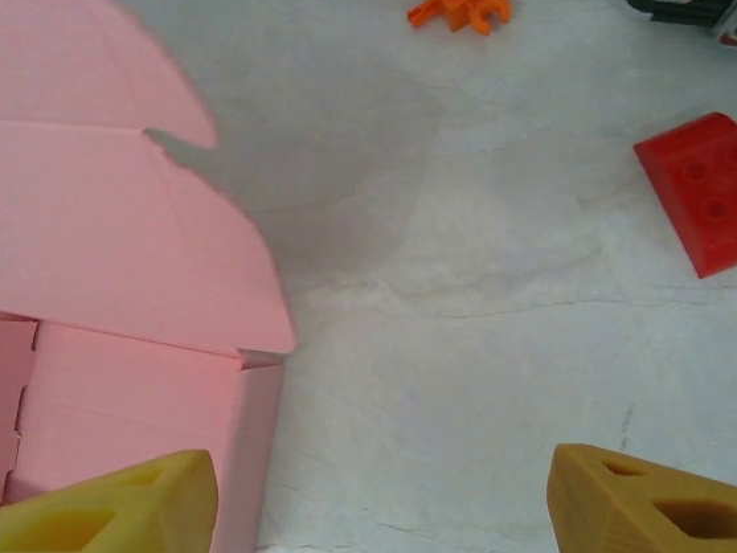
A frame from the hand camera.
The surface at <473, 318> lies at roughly 23 cm from the camera.
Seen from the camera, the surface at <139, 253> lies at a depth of 18 cm.
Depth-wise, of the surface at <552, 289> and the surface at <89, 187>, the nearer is the surface at <89, 187>.
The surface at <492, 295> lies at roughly 23 cm from the camera.
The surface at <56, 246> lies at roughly 19 cm from the camera.
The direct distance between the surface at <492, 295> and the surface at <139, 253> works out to 15 cm.
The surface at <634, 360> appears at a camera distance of 22 cm.
